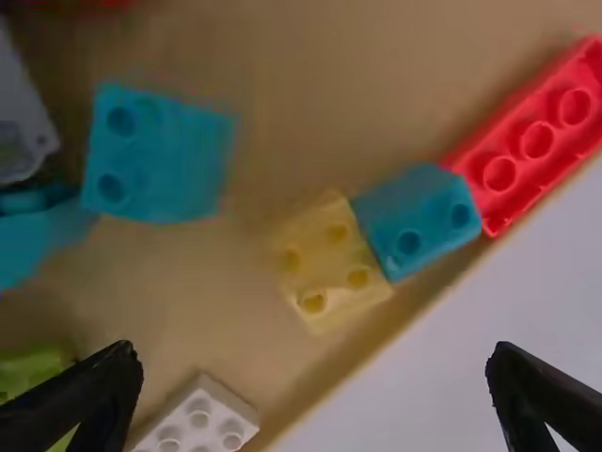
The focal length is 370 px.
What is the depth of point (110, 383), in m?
0.08
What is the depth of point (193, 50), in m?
0.11
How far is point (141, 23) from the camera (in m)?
0.11
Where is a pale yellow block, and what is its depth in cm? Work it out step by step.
Pixel: (331, 277)
Edges: (281, 286), (365, 243)
Apparent size = sqrt((365 - 281)^2 + (286 - 243)^2) = 94 px
True size: about 3.0 cm
Depth = focal length * true size / apparent size = 370 * 3.0 / 94 = 11.8 cm
